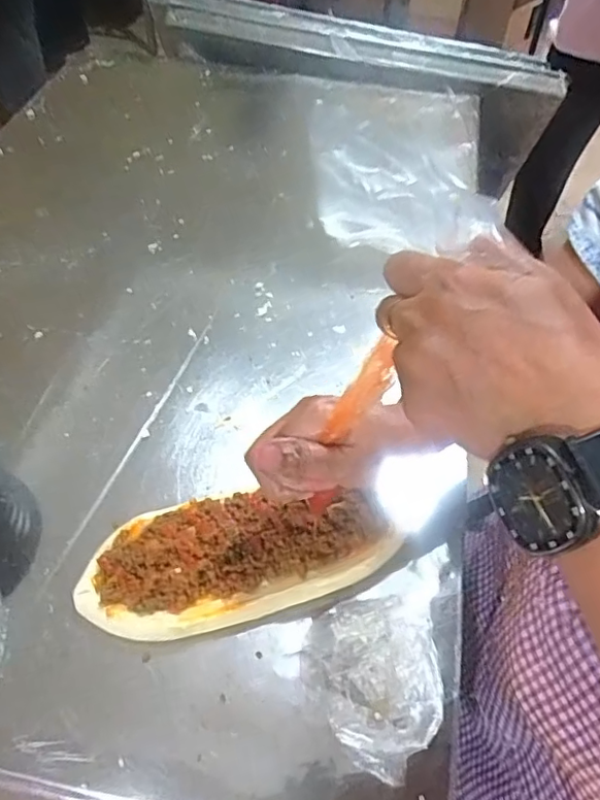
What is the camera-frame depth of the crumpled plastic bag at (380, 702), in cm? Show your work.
Opposite edges: (390, 594), (390, 786)
Physical size parallel to the image plane ≈ 11.6 cm
Apparent size = 786 − 594 = 192 px
Focal length ≈ 600 px
Depth = focal length × physical size / apparent size = 600 × 11.6 / 192 = 36.2 cm
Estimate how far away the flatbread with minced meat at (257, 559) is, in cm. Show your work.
Opposite edges: (72, 602), (384, 518)
Physical size parallel to the image plane ≈ 21.8 cm
Apparent size = √((384 − 72)² + (602 − 518)²) = 323 px
Depth = focal length × physical size / apparent size = 600 × 21.8 / 323 = 40.5 cm
